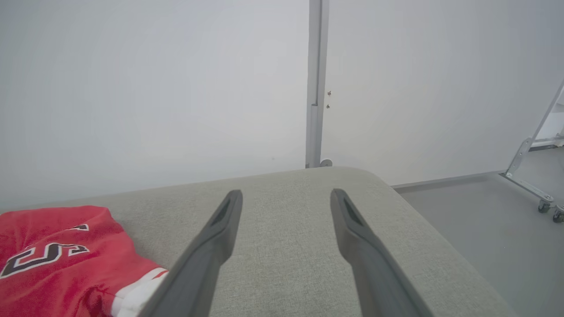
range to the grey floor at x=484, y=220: 76.5 cm
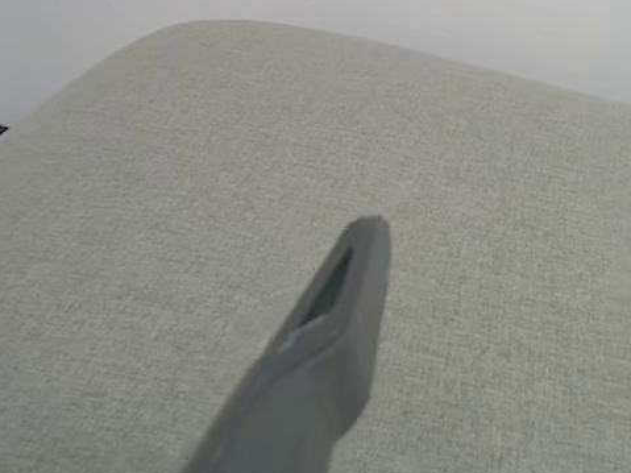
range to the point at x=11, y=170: 35.7 cm
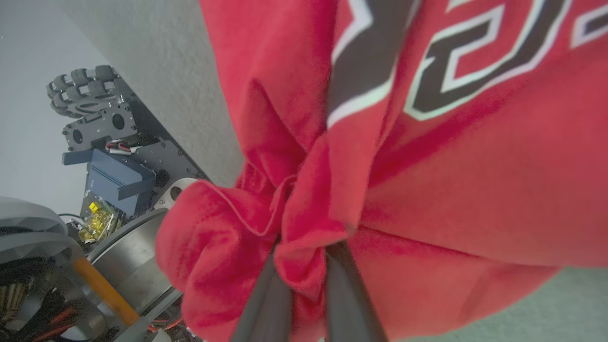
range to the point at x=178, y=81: 12.5 cm
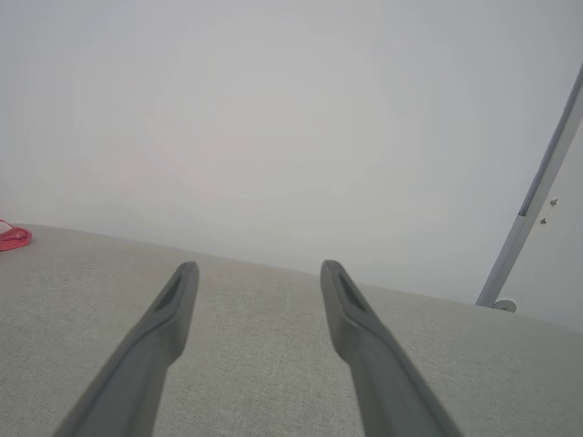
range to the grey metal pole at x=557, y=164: 55.0 cm
